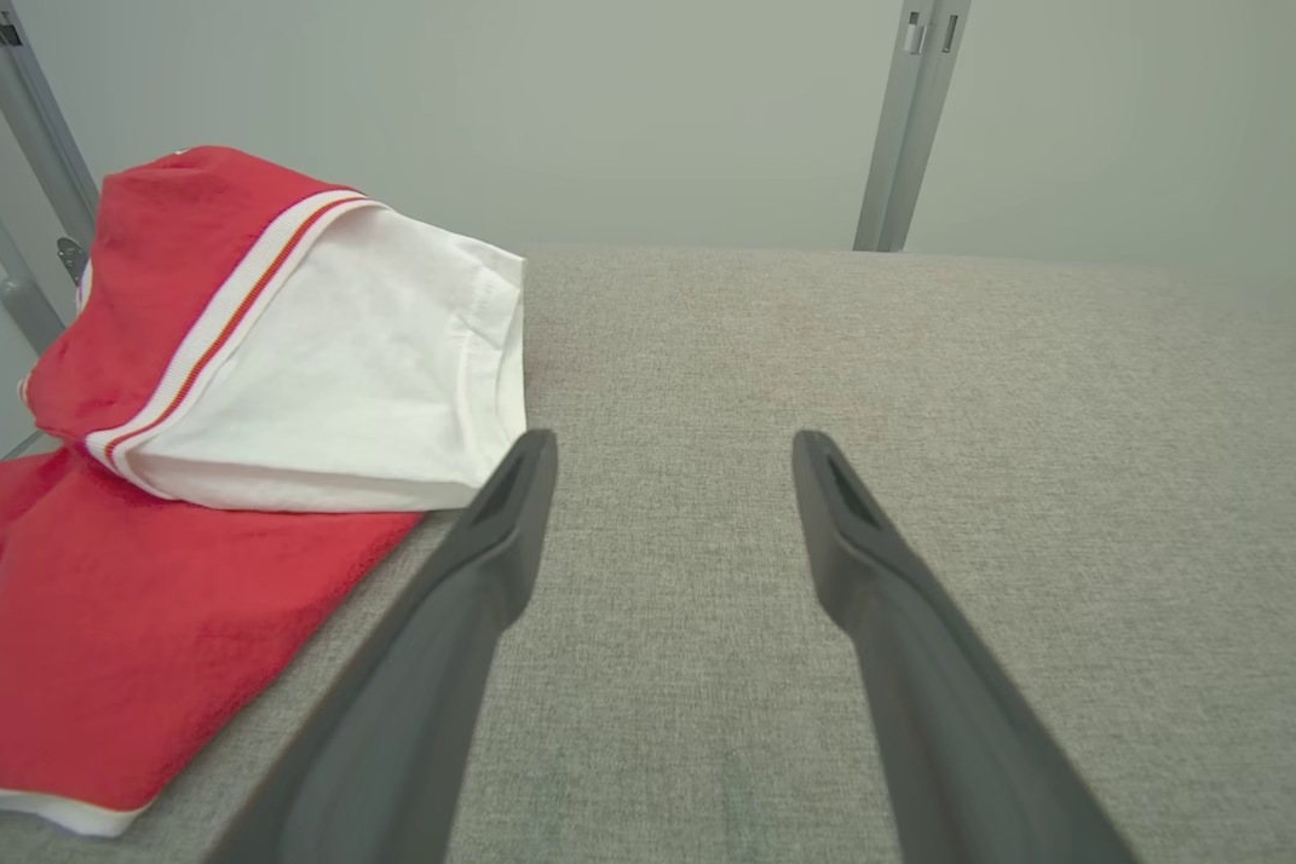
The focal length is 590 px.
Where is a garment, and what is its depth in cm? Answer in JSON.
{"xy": [276, 379], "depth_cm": 20.2}
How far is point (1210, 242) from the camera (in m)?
0.73
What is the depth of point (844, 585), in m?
0.08
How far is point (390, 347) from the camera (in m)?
0.22
